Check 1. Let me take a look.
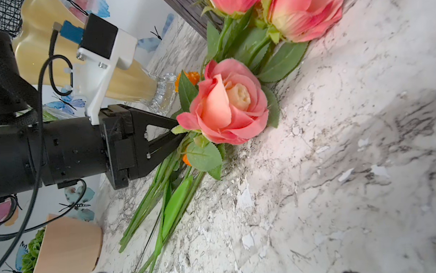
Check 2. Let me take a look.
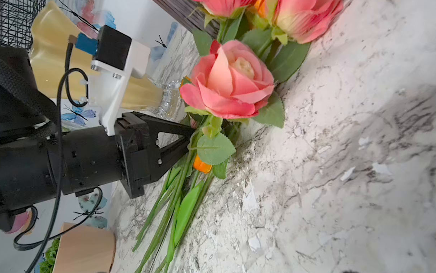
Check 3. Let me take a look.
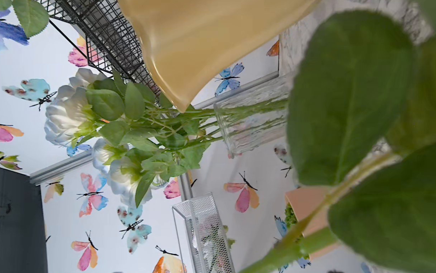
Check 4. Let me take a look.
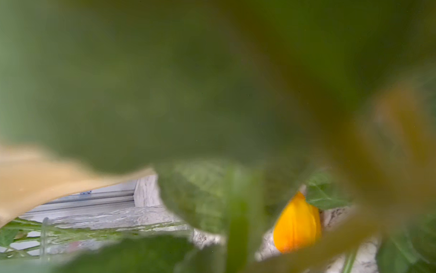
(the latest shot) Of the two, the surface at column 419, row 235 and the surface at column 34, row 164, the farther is the surface at column 34, row 164.
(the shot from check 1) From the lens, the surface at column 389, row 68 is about 16.0 cm away.
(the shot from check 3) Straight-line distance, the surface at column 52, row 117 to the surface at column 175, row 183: 49.3 cm.
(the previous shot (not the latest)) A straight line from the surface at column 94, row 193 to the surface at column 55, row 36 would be 52.0 cm long.
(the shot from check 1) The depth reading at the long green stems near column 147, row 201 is 38.6 cm.
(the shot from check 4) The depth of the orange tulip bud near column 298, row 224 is 16.5 cm.
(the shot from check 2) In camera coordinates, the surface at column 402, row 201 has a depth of 13.2 cm.
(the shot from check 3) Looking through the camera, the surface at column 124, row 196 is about 39.5 cm away.
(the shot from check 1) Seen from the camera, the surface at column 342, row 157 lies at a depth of 16.8 cm.
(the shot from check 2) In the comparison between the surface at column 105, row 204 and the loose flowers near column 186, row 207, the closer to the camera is the loose flowers near column 186, row 207.
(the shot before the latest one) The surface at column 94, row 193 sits 84.3 cm from the camera.
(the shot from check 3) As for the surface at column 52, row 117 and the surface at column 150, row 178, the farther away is the surface at column 150, row 178.
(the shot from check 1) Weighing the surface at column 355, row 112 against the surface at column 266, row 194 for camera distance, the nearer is the surface at column 355, row 112.
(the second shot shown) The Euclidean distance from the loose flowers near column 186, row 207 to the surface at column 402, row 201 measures 22.8 cm.
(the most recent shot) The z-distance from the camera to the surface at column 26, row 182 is 21.0 cm.
